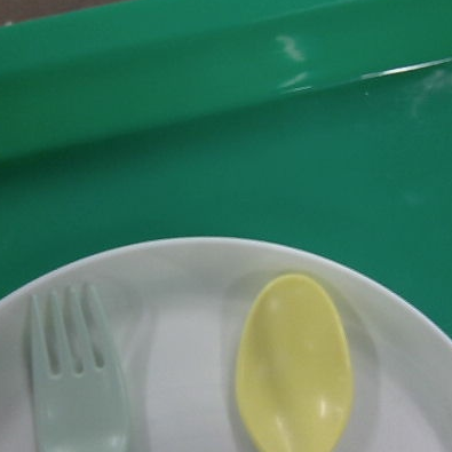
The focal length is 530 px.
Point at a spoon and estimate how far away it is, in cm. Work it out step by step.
Position in the image: (293, 365)
Edge pixels: (238, 404), (350, 404)
Size in the image = 350 - 238 = 112 px
Real size ~ 3.1 cm
Distance = focal length * real size / size in the image = 530 * 3.1 / 112 = 14.7 cm
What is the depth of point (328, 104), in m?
0.172
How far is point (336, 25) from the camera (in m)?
0.151
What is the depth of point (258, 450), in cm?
15.4
